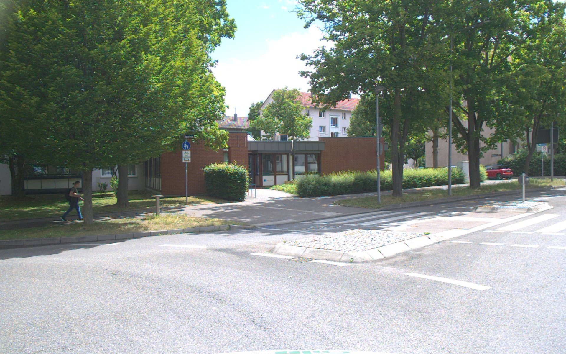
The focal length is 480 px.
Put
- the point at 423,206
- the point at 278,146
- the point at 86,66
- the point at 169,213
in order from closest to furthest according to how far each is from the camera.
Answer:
the point at 86,66 → the point at 169,213 → the point at 423,206 → the point at 278,146

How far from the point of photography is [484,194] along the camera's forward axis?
2555 cm

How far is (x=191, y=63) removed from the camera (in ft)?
50.0

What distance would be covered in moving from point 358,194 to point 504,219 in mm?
14024

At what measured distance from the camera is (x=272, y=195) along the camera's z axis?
2835 cm

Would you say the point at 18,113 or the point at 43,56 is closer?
the point at 43,56

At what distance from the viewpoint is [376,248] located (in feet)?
31.7

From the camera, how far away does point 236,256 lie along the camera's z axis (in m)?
10.2

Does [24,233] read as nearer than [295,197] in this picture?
Yes

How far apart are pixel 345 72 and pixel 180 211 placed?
373 inches

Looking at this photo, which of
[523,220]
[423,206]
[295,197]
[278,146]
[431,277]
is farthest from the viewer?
[278,146]

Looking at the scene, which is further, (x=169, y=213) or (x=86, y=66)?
(x=169, y=213)

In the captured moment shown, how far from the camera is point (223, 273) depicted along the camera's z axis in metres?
7.96

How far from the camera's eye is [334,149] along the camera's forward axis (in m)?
36.7

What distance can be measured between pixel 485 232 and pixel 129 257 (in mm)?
8623

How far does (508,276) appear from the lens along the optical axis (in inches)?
274

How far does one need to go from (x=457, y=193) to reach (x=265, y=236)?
15.3 meters

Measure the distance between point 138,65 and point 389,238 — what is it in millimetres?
8346

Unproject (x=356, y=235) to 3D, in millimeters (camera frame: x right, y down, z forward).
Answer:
(1625, 1373, 11163)

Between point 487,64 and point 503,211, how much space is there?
18.1 metres

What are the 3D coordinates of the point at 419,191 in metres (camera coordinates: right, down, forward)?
(7.70, 0.99, 27.77)

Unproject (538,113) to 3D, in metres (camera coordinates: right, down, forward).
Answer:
(16.08, -3.72, 30.47)

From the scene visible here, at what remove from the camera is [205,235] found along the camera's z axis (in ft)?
46.2
